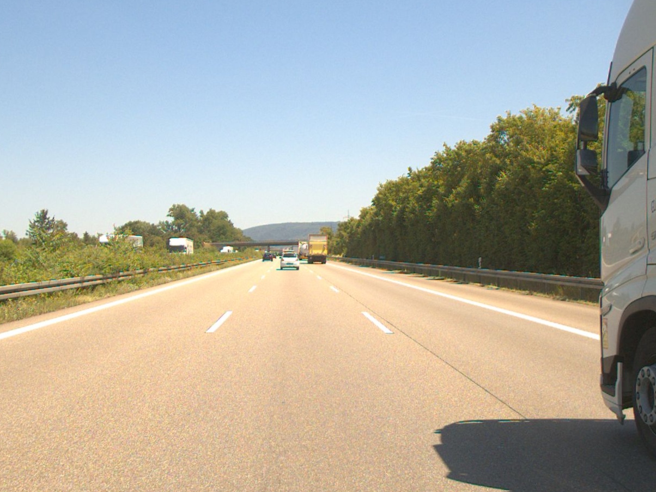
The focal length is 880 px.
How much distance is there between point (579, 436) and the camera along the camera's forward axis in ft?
24.2

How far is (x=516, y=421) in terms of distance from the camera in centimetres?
810

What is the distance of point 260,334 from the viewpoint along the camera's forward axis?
652 inches

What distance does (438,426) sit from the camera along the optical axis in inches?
307

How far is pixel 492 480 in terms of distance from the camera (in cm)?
599

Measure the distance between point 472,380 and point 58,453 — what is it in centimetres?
545

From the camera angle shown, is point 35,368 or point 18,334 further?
point 18,334

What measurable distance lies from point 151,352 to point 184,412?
518 centimetres

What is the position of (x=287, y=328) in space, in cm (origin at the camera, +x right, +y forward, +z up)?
(-83, 1787, -159)

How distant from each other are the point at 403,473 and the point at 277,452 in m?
1.10

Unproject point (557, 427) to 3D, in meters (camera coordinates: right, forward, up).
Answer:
(2.03, 7.81, -1.53)

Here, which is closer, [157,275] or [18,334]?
[18,334]

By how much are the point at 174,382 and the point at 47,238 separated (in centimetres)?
1973

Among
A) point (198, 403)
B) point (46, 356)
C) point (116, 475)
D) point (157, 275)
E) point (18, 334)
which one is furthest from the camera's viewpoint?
point (157, 275)

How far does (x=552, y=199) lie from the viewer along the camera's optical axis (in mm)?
40084

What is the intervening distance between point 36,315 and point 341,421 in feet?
48.4

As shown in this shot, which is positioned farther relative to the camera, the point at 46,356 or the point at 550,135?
the point at 550,135

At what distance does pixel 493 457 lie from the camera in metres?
6.62

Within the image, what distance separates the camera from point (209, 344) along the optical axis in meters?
14.6

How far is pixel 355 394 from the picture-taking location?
9.64m

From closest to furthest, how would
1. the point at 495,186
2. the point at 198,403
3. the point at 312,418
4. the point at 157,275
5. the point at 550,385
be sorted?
1. the point at 312,418
2. the point at 198,403
3. the point at 550,385
4. the point at 157,275
5. the point at 495,186

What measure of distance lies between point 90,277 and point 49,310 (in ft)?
22.7

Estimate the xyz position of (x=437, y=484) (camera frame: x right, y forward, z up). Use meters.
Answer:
(0.73, 5.87, -1.51)
